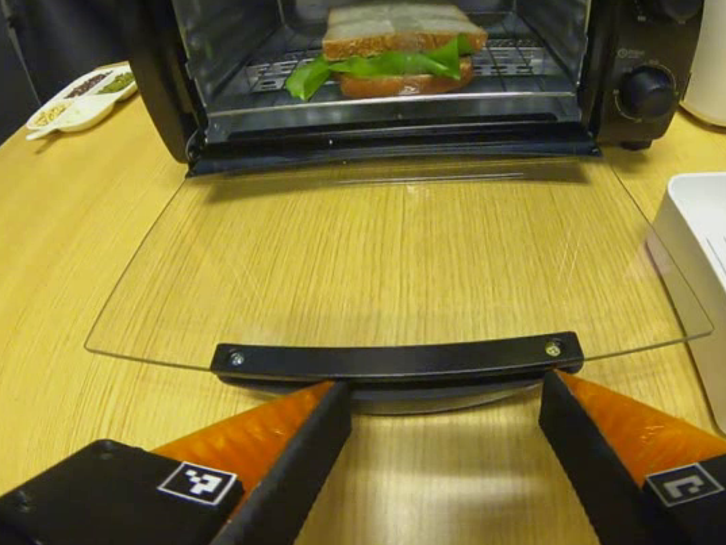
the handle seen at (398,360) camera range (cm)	15.4
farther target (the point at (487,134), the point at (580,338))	point at (487,134)
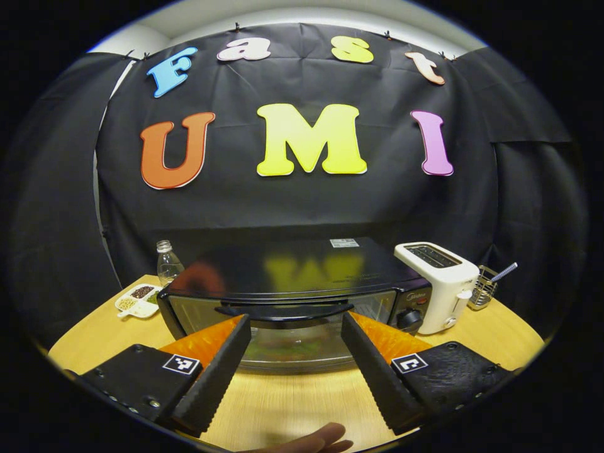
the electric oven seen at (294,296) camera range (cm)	17.9
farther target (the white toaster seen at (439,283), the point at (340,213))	point at (340,213)
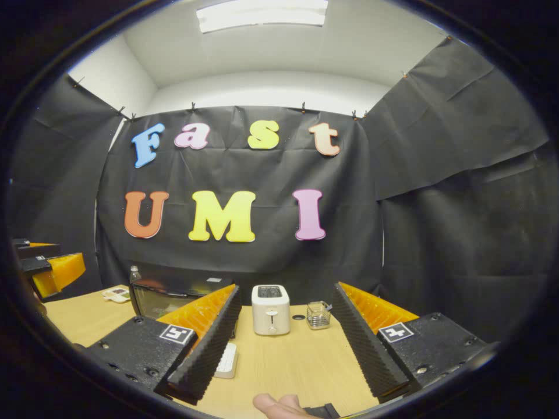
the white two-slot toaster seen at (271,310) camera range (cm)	52.0
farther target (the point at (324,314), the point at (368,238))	point at (368,238)
